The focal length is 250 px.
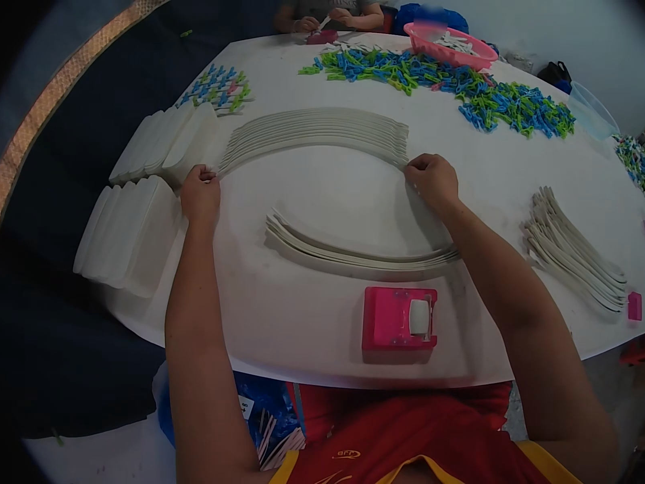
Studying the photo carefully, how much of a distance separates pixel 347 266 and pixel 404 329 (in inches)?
5.40

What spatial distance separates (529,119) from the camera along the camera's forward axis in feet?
1.624

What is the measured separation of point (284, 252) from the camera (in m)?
0.420

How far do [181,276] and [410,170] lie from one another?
1.463 feet

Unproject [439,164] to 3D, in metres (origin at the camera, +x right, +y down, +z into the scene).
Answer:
(0.201, -0.137, 0.380)

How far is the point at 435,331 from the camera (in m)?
0.349

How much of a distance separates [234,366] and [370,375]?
0.228m

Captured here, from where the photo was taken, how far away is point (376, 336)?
1.081 ft

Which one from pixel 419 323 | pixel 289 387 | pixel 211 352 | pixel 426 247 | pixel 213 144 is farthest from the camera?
pixel 213 144

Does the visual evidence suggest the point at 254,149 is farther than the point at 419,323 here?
Yes

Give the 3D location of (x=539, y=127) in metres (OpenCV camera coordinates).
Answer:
(0.687, -0.380, 0.494)

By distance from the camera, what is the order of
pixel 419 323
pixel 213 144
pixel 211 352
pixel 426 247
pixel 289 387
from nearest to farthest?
pixel 211 352, pixel 419 323, pixel 426 247, pixel 289 387, pixel 213 144

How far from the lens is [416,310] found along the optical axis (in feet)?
1.108

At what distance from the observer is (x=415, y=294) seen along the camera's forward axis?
0.347 m

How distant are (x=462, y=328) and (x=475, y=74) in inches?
28.30

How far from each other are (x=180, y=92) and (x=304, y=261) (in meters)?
0.808

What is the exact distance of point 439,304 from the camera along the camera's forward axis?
365mm

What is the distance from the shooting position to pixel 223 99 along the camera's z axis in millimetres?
594

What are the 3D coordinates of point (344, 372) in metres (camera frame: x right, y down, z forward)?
(0.031, 0.205, 0.348)

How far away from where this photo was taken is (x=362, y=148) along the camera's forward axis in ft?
1.588

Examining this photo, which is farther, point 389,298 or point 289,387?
point 289,387

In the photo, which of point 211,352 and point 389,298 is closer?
point 211,352

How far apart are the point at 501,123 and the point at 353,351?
28.17 inches
